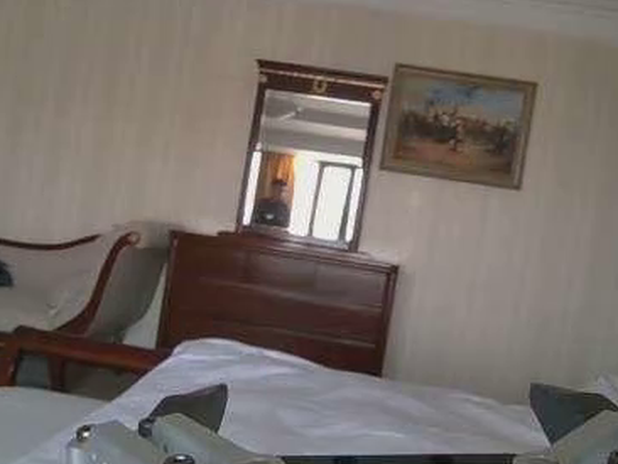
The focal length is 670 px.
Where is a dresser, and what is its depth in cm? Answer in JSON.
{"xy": [277, 304], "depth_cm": 322.4}
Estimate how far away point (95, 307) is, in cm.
301.7
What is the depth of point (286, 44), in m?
3.671
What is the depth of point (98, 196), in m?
3.729
